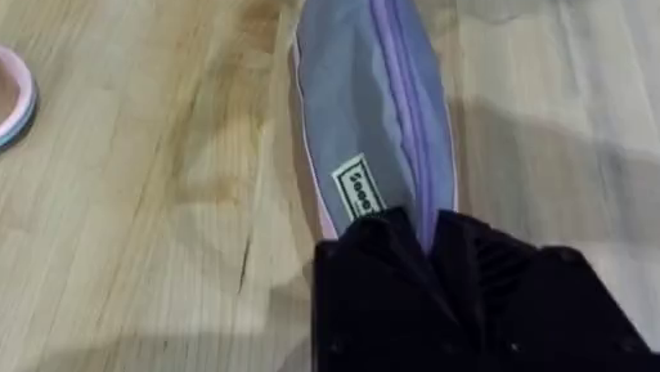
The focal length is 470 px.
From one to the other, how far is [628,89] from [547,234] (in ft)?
0.50

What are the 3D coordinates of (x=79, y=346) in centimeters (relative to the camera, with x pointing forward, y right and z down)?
(22.9, -12.7, 8.1)

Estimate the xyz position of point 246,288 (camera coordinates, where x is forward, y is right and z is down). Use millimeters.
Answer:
(256, -46, 57)

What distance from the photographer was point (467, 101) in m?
0.34

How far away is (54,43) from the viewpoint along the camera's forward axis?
303 millimetres

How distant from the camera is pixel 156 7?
1.079 ft

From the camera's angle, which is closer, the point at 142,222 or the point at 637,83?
the point at 142,222

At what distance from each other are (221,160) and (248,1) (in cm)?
13.4

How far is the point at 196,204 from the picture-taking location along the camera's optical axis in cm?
27.1

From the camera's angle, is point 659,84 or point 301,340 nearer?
point 301,340

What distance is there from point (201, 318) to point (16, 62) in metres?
0.19

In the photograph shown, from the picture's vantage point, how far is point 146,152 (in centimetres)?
28.0

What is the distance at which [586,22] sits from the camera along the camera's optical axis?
0.39 meters

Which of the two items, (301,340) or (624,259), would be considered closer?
(301,340)

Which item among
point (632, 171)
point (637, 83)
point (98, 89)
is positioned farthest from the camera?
point (637, 83)

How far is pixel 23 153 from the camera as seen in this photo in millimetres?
267

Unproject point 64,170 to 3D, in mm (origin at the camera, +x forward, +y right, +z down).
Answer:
(267, -156, -9)

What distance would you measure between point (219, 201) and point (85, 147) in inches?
3.47

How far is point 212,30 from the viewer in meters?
0.33

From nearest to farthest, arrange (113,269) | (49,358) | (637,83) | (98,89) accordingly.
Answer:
(49,358)
(113,269)
(98,89)
(637,83)

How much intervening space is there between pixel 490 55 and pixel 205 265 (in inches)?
10.19

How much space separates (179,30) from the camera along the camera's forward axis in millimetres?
324

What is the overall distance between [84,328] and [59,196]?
7.8 centimetres
